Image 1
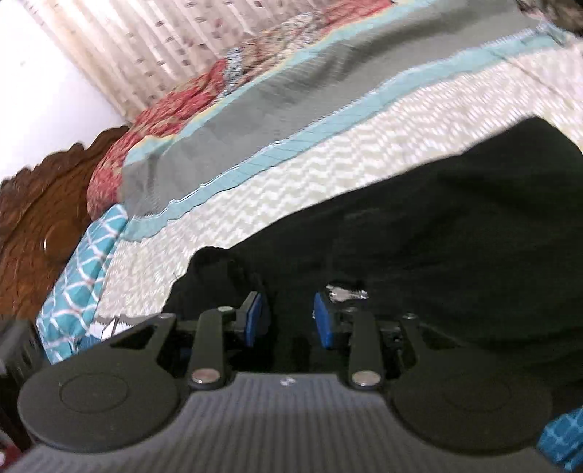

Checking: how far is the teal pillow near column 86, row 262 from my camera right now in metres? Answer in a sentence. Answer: The camera's distance to the teal pillow near column 86, row 262 comes out to 0.662 m.
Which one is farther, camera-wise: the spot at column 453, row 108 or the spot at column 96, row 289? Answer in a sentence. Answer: In this photo, of the spot at column 453, row 108 and the spot at column 96, row 289, the more distant one is the spot at column 96, row 289.
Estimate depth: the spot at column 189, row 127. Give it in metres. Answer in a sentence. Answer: From where the picture was taken, the spot at column 189, row 127 is about 0.761 m away.
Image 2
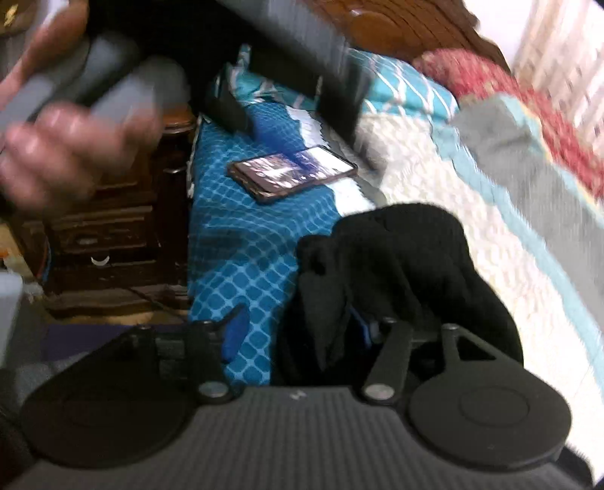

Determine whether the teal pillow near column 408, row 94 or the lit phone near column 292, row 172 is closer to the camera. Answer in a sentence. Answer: Measured from the camera, the closer of the teal pillow near column 408, row 94 and the lit phone near column 292, row 172 is the lit phone.
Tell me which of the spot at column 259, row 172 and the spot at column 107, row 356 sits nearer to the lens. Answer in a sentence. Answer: In this photo, of the spot at column 259, row 172 and the spot at column 107, row 356, the one closer to the camera is the spot at column 107, row 356.
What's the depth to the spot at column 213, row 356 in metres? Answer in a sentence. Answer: The distance from the camera to the spot at column 213, row 356 is 0.068 m.
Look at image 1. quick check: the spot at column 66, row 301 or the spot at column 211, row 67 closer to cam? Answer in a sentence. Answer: Out of the spot at column 66, row 301 and the spot at column 211, row 67, closest to the camera is the spot at column 66, row 301.
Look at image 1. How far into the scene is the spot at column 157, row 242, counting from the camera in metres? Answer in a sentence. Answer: The depth of the spot at column 157, row 242 is 0.578 m.
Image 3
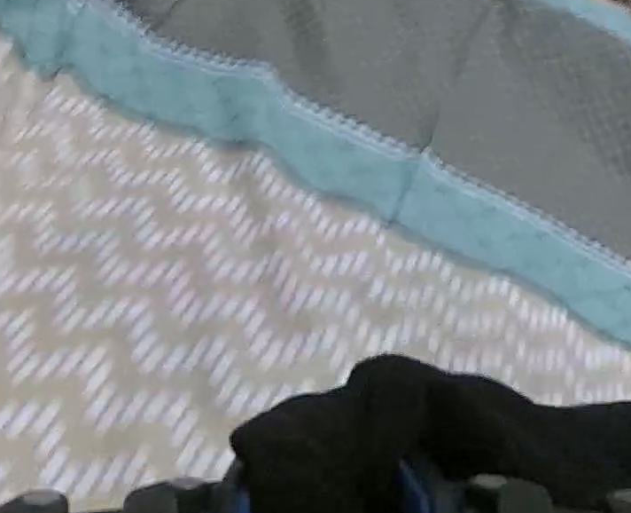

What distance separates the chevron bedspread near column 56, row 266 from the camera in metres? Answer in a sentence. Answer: Looking through the camera, the chevron bedspread near column 56, row 266 is about 0.273 m away.
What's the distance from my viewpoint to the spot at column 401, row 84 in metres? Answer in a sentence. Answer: Looking through the camera, the spot at column 401, row 84 is about 0.457 m away.
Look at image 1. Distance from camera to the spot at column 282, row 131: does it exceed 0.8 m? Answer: No
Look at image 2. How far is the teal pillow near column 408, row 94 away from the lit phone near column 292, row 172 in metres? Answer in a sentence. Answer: The distance of the teal pillow near column 408, row 94 from the lit phone near column 292, row 172 is about 0.401 m.
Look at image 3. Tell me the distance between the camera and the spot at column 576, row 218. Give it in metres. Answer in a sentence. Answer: The camera's distance to the spot at column 576, row 218 comes out to 0.419 m.
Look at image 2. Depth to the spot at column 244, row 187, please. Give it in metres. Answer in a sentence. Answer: The range from the camera to the spot at column 244, row 187 is 0.262 m.
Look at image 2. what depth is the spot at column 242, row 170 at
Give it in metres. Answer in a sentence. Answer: The camera's distance to the spot at column 242, row 170 comes out to 0.274 m.
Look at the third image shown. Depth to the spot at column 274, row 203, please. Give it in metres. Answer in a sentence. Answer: The z-distance from the camera to the spot at column 274, row 203 is 0.340 m.
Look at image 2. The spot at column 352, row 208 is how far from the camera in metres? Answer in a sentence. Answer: The depth of the spot at column 352, row 208 is 0.269 m.
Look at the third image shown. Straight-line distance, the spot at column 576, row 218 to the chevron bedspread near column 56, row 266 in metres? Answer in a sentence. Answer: distance from the spot at column 576, row 218 to the chevron bedspread near column 56, row 266 is roughly 0.326 m
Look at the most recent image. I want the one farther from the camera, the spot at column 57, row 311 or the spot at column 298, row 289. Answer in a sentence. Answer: Given the spot at column 57, row 311 and the spot at column 298, row 289, the farther one from the lens is the spot at column 298, row 289.
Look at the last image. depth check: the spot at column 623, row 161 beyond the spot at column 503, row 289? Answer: Yes
